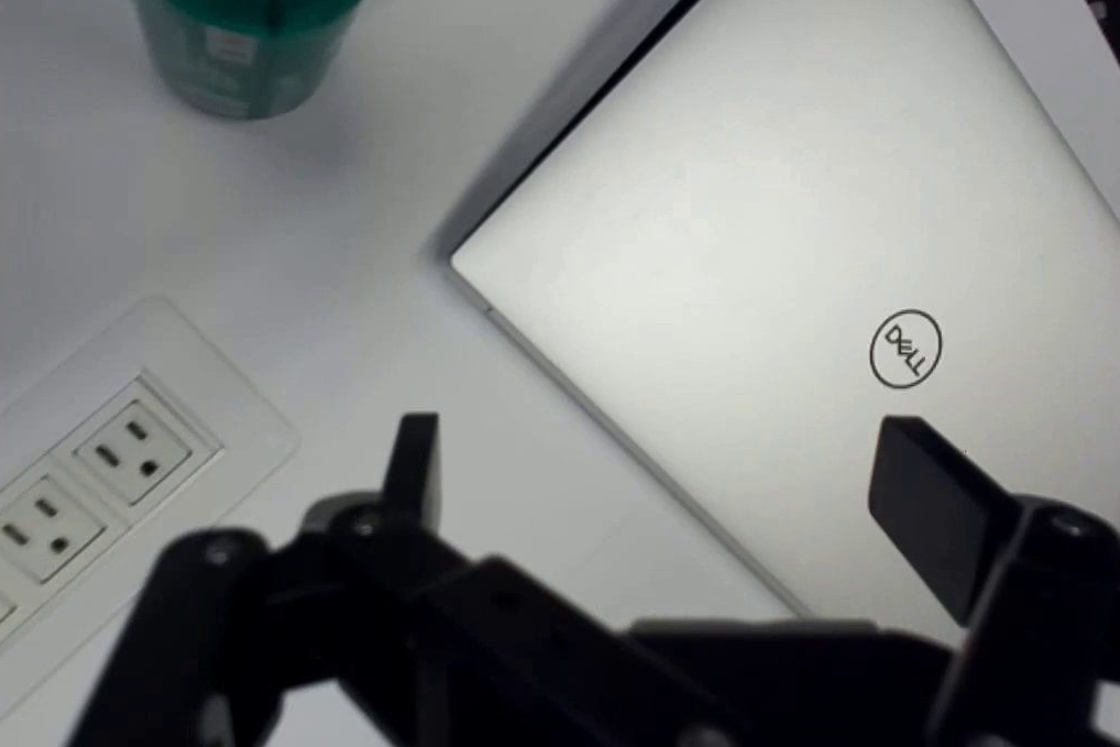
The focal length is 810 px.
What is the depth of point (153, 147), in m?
0.280
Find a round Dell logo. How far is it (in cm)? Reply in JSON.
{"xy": [904, 350], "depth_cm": 37.8}
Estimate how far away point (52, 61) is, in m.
0.268
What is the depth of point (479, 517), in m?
0.331
